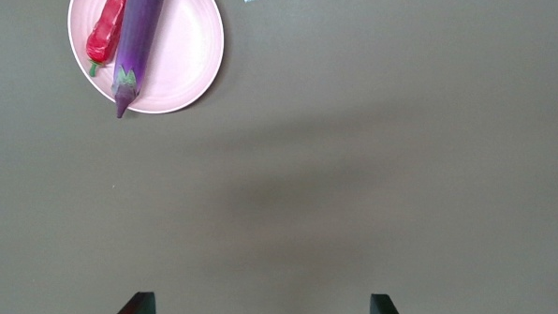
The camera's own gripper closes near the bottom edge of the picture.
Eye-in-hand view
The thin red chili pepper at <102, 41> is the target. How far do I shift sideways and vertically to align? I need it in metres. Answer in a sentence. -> Centering the claw on the thin red chili pepper at <102, 41> means moving it 0.228 m to the left and 0.192 m up.
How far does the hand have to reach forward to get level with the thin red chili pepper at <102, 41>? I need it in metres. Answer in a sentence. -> The axial distance from the jaws to the thin red chili pepper at <102, 41> is 0.316 m.
